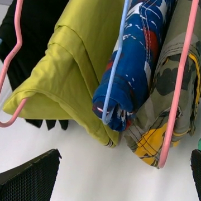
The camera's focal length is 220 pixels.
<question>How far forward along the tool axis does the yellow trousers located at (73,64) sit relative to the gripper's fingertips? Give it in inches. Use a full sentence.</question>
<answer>In the gripper's forward direction, the gap from the tips to the yellow trousers located at (73,64) measures 5.6 in.</answer>
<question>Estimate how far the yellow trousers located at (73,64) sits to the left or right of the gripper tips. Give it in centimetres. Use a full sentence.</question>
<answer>The arm's lateral step to align the jaws with the yellow trousers located at (73,64) is 6.3 cm to the left.</answer>
